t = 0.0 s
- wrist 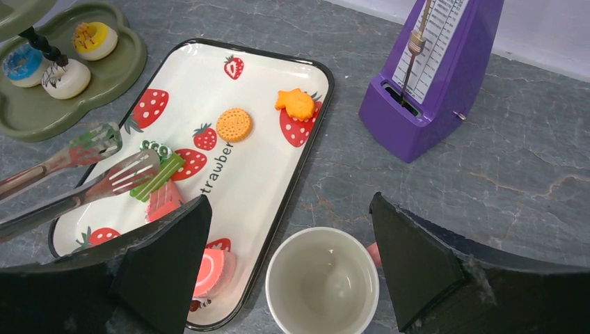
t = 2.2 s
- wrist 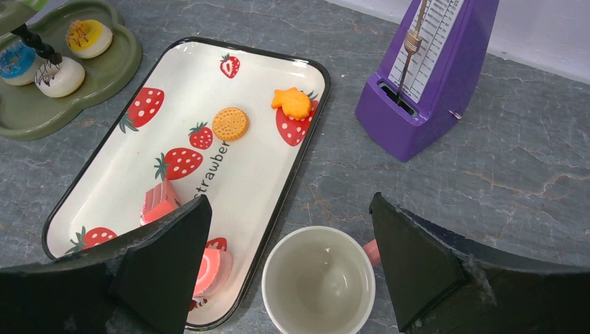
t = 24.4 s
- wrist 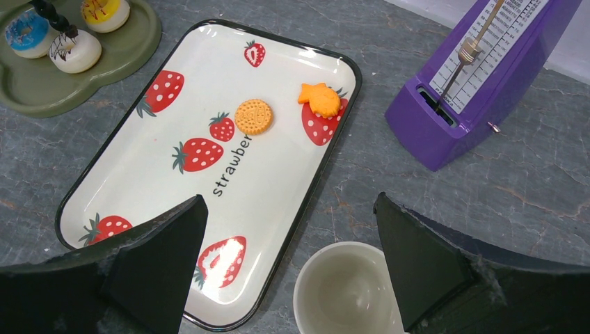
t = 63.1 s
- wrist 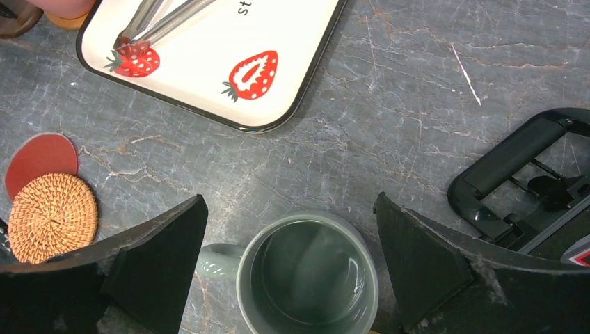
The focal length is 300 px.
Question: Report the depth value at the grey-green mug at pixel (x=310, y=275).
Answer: 10.4 inches

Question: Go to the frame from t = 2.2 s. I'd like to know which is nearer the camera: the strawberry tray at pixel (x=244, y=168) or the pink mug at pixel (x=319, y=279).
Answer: The pink mug

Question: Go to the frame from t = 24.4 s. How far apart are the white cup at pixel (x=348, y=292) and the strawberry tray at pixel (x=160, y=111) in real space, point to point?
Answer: 12.7 inches

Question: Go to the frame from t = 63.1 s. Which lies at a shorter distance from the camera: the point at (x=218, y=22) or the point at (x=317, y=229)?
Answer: The point at (x=317, y=229)

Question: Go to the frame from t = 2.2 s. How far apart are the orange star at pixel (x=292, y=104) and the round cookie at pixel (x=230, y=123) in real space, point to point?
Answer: 3.3 inches

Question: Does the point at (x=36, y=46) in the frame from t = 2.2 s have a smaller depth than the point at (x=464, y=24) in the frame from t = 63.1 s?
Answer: Nope

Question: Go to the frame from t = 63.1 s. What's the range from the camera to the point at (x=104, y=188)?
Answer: 12.3 inches

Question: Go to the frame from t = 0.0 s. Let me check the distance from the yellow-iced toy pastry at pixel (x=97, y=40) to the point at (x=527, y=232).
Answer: 25.0 inches

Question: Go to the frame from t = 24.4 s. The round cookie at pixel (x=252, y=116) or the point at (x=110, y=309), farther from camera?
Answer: The round cookie at pixel (x=252, y=116)

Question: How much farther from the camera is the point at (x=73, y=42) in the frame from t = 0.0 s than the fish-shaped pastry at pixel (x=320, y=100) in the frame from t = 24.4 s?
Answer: 4.4 inches

